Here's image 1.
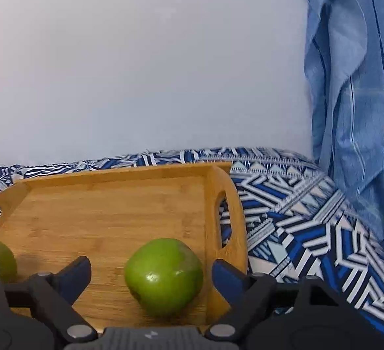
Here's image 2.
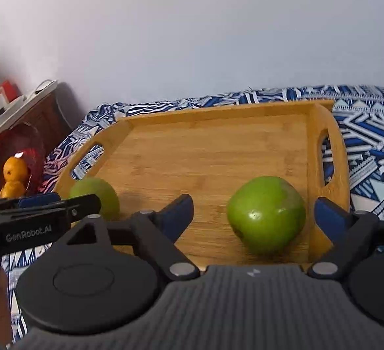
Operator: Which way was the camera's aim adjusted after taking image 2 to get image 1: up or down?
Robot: up
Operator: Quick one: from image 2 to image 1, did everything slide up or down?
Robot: down
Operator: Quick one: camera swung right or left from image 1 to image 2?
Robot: left
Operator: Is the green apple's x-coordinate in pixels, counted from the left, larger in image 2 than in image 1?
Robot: yes
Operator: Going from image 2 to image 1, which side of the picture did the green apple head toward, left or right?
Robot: left
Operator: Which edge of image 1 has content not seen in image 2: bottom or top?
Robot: top
